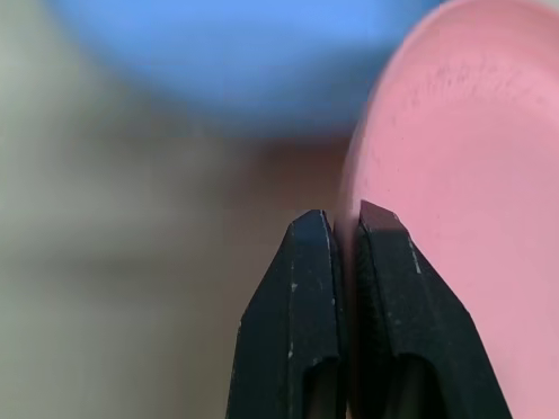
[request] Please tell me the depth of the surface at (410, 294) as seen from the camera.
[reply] 6.6 cm from the camera.
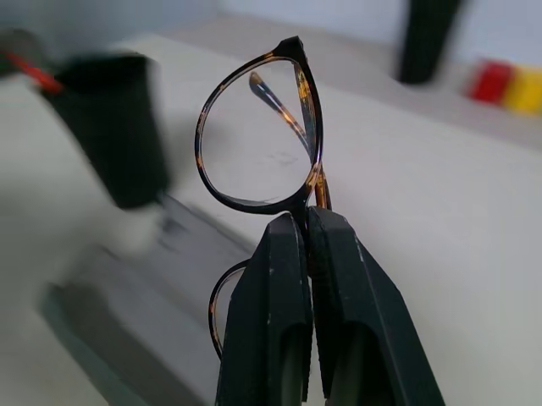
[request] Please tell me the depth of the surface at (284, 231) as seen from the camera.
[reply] 8.0 cm from the camera.
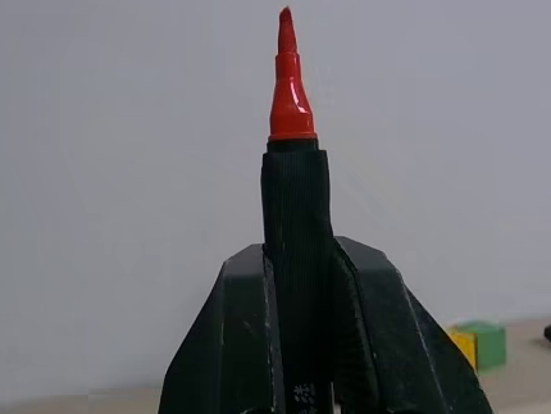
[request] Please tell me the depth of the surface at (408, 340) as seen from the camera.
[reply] 6.6 cm from the camera.
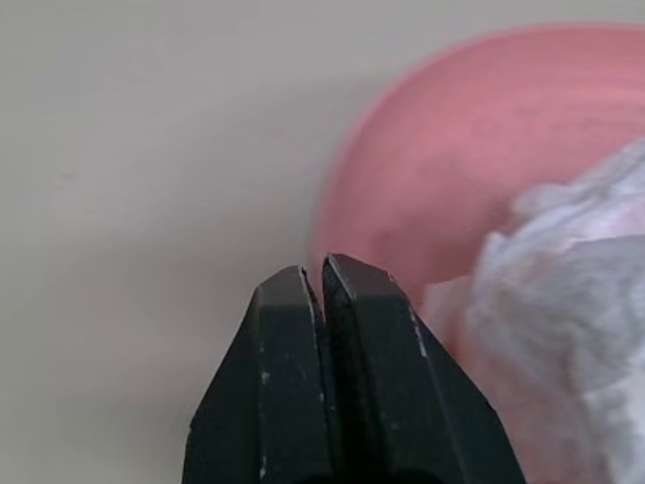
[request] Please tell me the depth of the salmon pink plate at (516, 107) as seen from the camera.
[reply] 18.8 cm from the camera.
